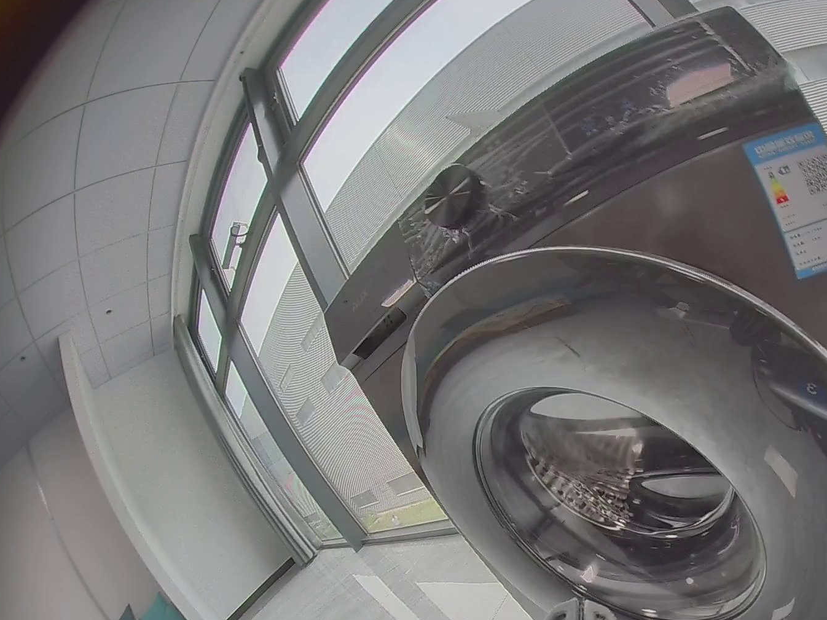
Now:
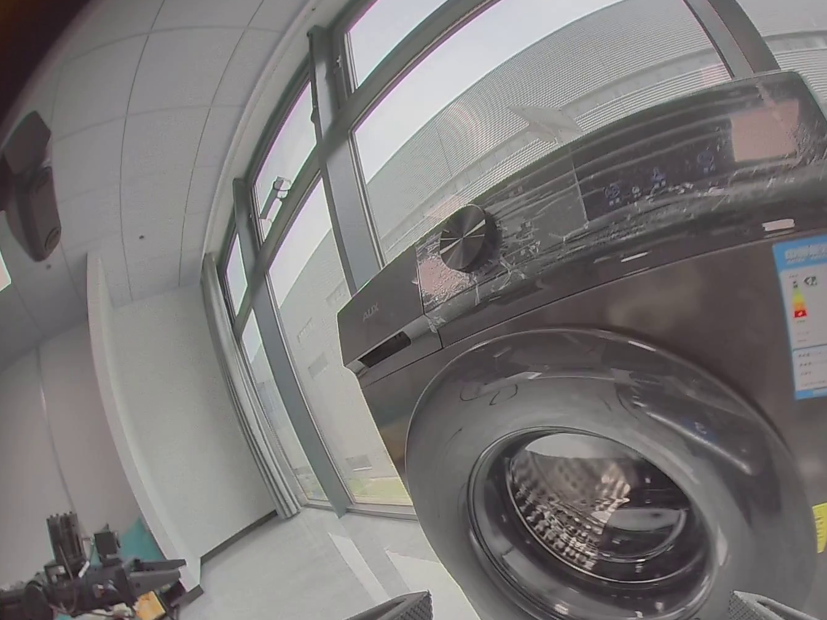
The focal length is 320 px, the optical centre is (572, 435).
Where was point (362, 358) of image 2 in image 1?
[356, 350]
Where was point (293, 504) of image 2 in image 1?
[309, 548]
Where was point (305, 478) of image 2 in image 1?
[316, 523]
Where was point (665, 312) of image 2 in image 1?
[659, 221]
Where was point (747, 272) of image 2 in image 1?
[725, 171]
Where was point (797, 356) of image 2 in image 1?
[789, 238]
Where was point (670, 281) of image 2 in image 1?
[657, 192]
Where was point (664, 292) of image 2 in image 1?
[654, 203]
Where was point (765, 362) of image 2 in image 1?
[761, 249]
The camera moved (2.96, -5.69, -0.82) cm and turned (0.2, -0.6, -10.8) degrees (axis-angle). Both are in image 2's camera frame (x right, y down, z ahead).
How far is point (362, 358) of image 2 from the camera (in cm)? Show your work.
In image 1: (356, 350)
Lens distortion: too large to triangulate
Depth ≈ 37.3 cm
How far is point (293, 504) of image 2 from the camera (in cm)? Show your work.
In image 1: (309, 548)
Lens distortion: too large to triangulate
Depth ≈ 239.7 cm
